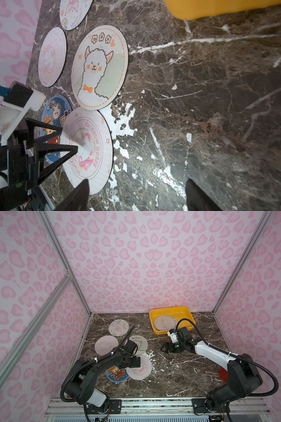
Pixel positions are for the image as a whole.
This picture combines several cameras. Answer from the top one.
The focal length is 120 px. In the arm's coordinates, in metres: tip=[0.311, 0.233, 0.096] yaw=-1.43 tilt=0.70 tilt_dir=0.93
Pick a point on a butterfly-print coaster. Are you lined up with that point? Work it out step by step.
Butterfly-print coaster: at (73, 12)
Spot straight below the gripper: (171, 144)
Offset right in the image: about -0.276 m
Offset up in the image: about 0.293 m
Image right, in the arm's axes = (cos(yaw), sin(yaw)) = (cos(-1.43), sin(-1.43)) = (0.140, -0.990)
Image up, in the arm's axes = (-sin(yaw), cos(yaw)) = (0.990, 0.140)
Move = offset right * image right + offset up * image up = -0.276 * (0.140, -0.990) + 0.293 * (0.990, 0.140) = (0.251, 0.314) m
Target = tip + move = (0.311, 0.233) + (0.251, 0.314) = (0.562, 0.547) m
Length of the move = sqrt(0.251^2 + 0.314^2) = 0.402 m
Lined up (within 0.02 m)? 0.402 >= 0.02, so no
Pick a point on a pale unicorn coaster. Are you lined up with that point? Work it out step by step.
Pale unicorn coaster: at (52, 56)
Spot straight below the gripper: (171, 144)
Offset right in the image: about -0.375 m
Offset up in the image: about 0.195 m
Image right, in the arm's axes = (cos(yaw), sin(yaw)) = (cos(-1.43), sin(-1.43)) = (0.140, -0.990)
Image up, in the arm's axes = (-sin(yaw), cos(yaw)) = (0.990, 0.140)
Move = offset right * image right + offset up * image up = -0.375 * (0.140, -0.990) + 0.195 * (0.990, 0.140) = (0.141, 0.399) m
Target = tip + move = (0.311, 0.233) + (0.141, 0.399) = (0.452, 0.632) m
Length of the move = sqrt(0.141^2 + 0.399^2) = 0.423 m
Lined up (within 0.02 m)? 0.423 >= 0.02, so no
